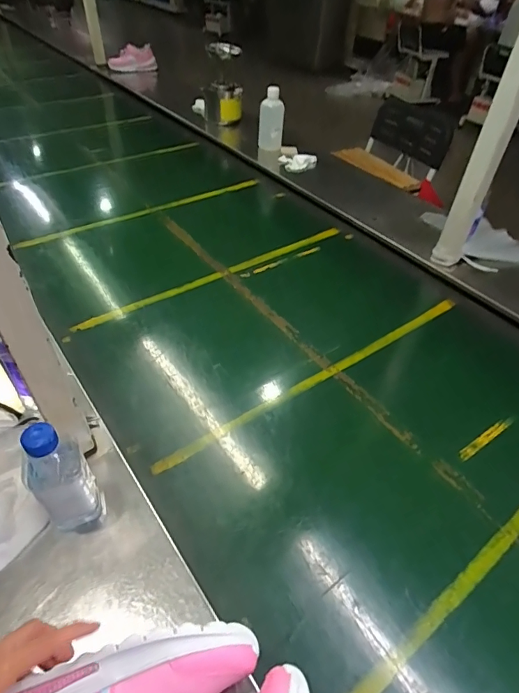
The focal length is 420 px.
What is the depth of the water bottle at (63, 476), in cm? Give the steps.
Endpoints: (28, 425), (88, 532)
True span ~ 13.9 cm
Span in pixels = sqrt((88 - 28)**2 + (532 - 425)**2) = 123 px
Depth = focal length * true span / span in pixels = 420 * 13.9 / 123 = 47.5 cm
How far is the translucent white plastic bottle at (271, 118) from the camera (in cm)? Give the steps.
Endpoints: (273, 85), (269, 152)
True span ~ 20.8 cm
Span in pixels = sqrt((273 - 269)**2 + (152 - 85)**2) = 67 px
Depth = focal length * true span / span in pixels = 420 * 20.8 / 67 = 130.4 cm
